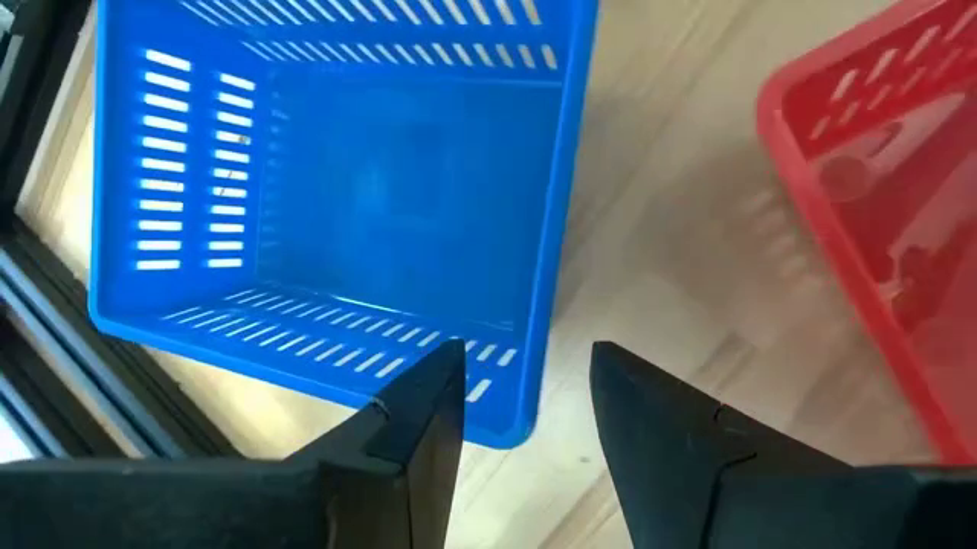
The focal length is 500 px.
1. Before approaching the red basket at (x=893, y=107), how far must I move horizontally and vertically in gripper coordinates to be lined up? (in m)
Right: 0.098m and up: 0.054m.
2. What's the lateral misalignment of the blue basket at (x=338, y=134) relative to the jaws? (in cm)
Left: 7.2cm.
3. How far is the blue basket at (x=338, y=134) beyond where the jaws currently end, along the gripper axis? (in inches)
4.2in.
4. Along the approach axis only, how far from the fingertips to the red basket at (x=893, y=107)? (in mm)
43mm.
